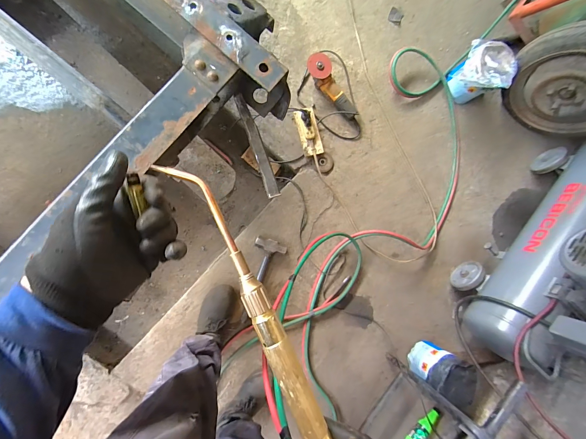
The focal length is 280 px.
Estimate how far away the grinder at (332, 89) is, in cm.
113.8
